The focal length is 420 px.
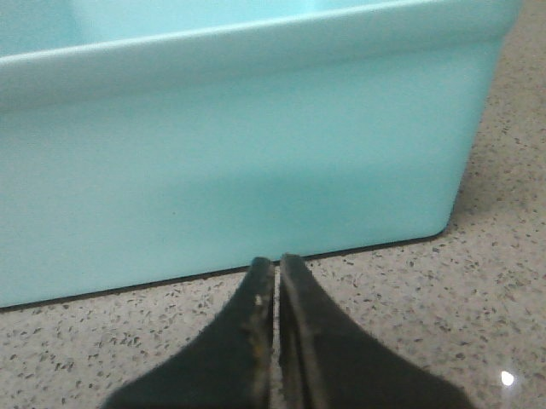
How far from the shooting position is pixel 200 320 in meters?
0.167

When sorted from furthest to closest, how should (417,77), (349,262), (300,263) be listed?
(349,262) → (417,77) → (300,263)

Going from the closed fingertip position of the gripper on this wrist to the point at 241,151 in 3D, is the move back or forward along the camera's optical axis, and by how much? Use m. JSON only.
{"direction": "forward", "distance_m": 0.025}

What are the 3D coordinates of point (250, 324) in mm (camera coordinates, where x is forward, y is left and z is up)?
(77, 4, -25)

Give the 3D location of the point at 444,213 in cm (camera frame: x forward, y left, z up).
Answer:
(17.6, -7.1, -1.1)

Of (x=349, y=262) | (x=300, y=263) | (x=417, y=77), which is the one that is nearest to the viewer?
(x=300, y=263)

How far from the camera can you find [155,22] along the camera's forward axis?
1.326ft

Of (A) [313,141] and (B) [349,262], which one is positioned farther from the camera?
(B) [349,262]

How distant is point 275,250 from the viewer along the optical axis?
0.577ft

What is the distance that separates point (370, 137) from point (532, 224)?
3.95 inches

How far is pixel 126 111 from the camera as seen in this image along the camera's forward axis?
4.99 inches

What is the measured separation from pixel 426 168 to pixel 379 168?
18 mm

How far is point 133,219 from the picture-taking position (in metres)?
0.154

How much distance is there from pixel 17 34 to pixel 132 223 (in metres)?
0.215

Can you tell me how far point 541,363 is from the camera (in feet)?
0.456

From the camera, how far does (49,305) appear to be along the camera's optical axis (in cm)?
18.2

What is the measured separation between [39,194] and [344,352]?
0.392 feet

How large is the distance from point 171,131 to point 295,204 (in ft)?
0.179

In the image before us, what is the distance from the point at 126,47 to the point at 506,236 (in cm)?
16.9

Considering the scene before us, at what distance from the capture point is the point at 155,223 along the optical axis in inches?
6.18

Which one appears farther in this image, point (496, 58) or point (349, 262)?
point (349, 262)

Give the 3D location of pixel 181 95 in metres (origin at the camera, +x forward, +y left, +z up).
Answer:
(0.126, 0.027, 0.028)

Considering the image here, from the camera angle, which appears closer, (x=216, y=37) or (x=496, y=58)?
(x=216, y=37)

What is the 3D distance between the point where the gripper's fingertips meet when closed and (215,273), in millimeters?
74

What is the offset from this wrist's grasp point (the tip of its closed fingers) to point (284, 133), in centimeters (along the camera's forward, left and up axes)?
(2.2, -0.4, 5.1)

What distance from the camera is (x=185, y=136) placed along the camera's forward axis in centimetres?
13.5

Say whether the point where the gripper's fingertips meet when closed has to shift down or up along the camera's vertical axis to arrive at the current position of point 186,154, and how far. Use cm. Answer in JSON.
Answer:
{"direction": "up", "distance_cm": 4.4}
